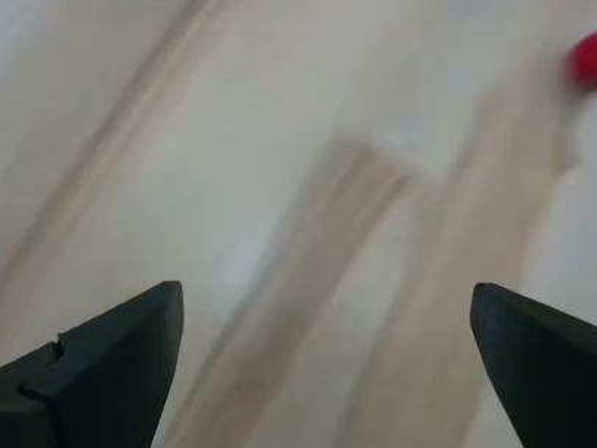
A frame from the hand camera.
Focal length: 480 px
Question: Guess how far the spot at 89,213 is from the lens. Give it in m.
Answer: 0.13 m

Question: Along the viewing direction, how far away is the spot at 172,396 in m?
Answer: 0.13 m

Question: What depth does the camera see the spot at 21,385 at in m?
Answer: 0.06 m

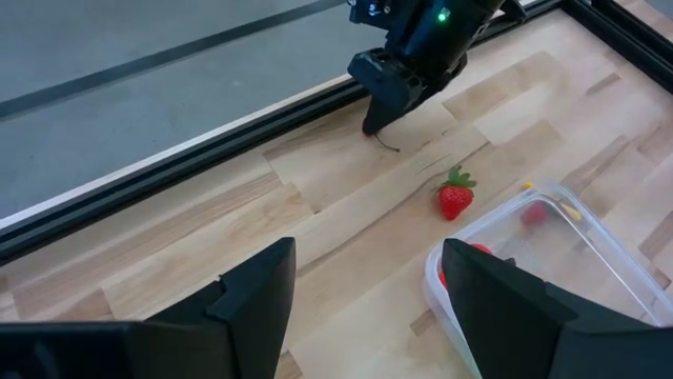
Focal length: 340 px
Question: Guess how far the spot at 320,151 is from the lens. Give it in m.
Answer: 0.37 m

Question: Along the viewing direction, how far away is the spot at 302,357 in m?
Answer: 0.28 m

Question: What depth does the camera see the spot at 17,64 at in m?
Answer: 1.41 m

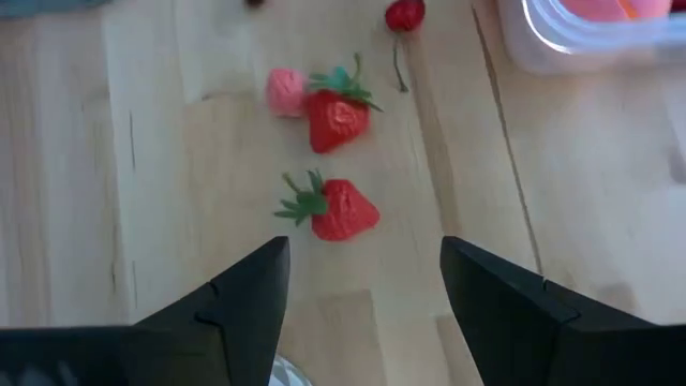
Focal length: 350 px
Question: Guess how far the spot at 20,238 is from the lens. Give it in m.
Answer: 0.20 m

Question: Along the viewing direction, how far away is the spot at 135,102 in m?
Answer: 0.20 m

Question: What depth does the camera see the spot at 397,164 at in m?
Answer: 0.19 m

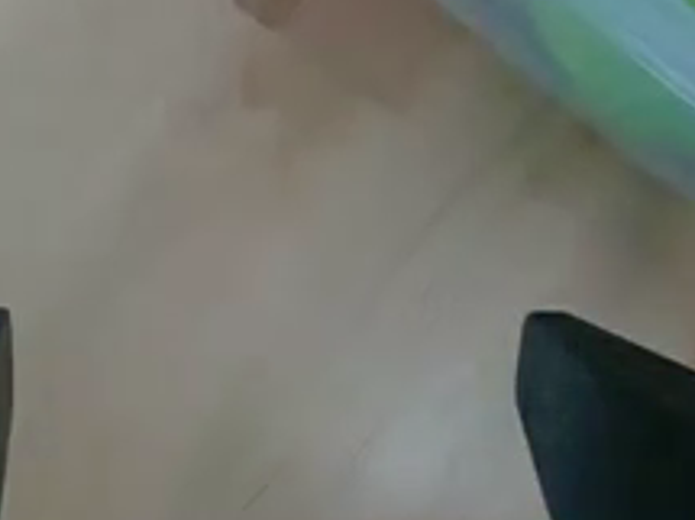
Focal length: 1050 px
Question: Guess how far the spot at 341,321 is from the lens. Give it in m.
Answer: 0.22 m

Question: Along the viewing direction, how far away is the spot at 541,276 in m?
Answer: 0.22 m

Question: What depth does the camera see the spot at 202,263 at in m?
Answer: 0.21 m

